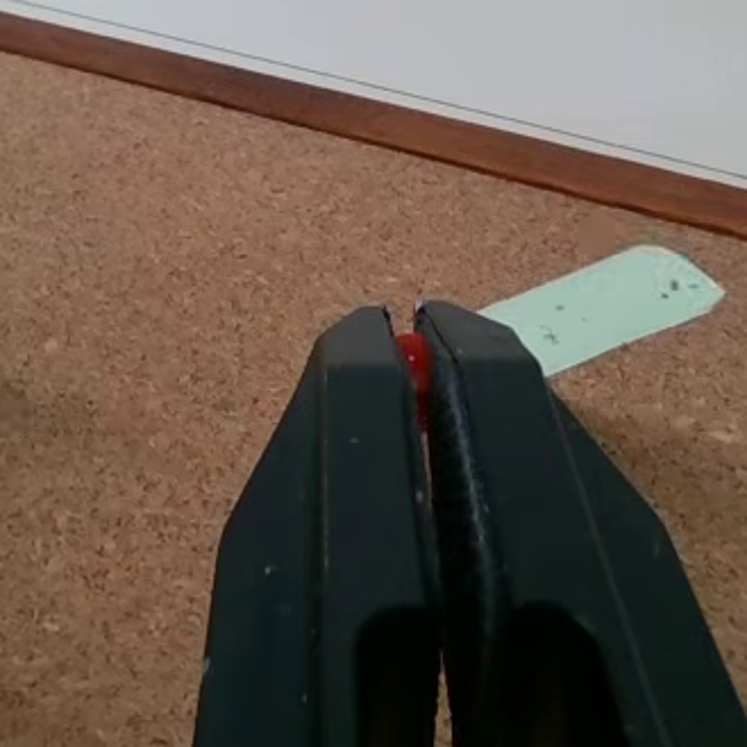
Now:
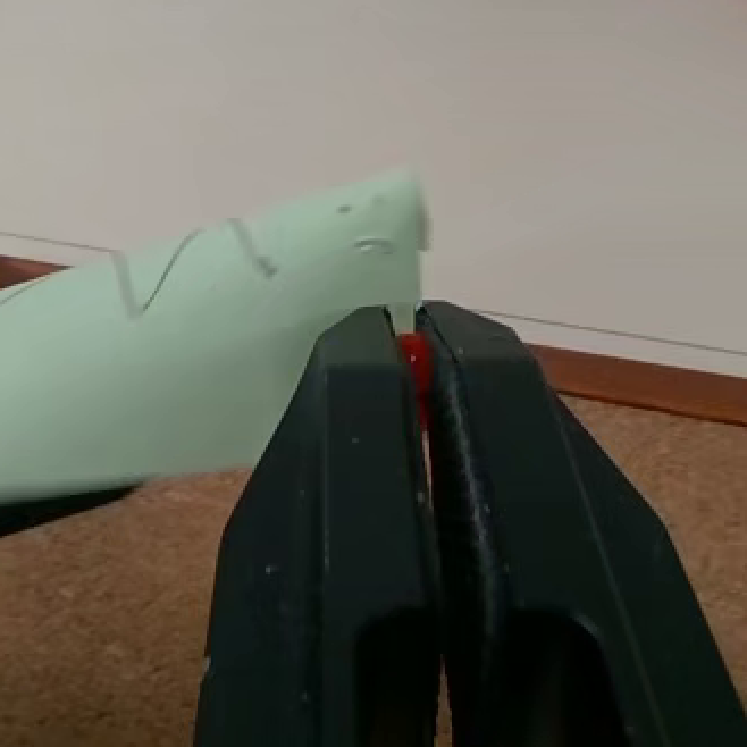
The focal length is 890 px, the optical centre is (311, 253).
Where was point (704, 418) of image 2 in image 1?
[601, 202]
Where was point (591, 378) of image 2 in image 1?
[482, 150]
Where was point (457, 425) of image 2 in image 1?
on the gripper
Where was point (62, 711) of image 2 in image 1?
out of view
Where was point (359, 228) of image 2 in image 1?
moved
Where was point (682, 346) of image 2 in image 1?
[589, 137]
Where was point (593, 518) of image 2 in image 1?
on the gripper
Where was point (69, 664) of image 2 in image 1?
out of view
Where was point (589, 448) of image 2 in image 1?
on the gripper
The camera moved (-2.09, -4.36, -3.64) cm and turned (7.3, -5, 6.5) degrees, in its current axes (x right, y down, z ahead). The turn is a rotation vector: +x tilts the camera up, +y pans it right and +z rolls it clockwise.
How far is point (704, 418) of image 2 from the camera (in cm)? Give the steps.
In image 1: (601, 202)
Lens distortion: small
With the camera's turn undone = (601, 202) rotated by (-7.3, 5, -6.5) degrees = (688, 277)
Shift in y = 277 - 418 = -141 px
Pixels from centre = 277 - 253 = 24 px
Depth = (focal length * move down - pixels from centre * move ahead) / shift = (890 * (-4.36) - 24 * (-3.64)) / (-141) = (-3880.4 - (-87.36)) / (-141) = -3793.04 / (-141) = 26.9 cm
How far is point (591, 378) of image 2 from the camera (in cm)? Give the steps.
In image 1: (482, 150)
Lens distortion: small
With the camera's turn undone = (482, 150) rotated by (-7.3, 5, -6.5) degrees = (556, 239)
Shift in y = 239 - 378 = -139 px
Pixels from centre = 239 - 253 = -14 px
Depth = (focal length * move down - pixels from centre * move ahead) / shift = (890 * (-4.36) - (-14) * (-3.64)) / (-139) = (-3880.4 - 50.96) / (-139) = -3931.36 / (-139) = 28.3 cm
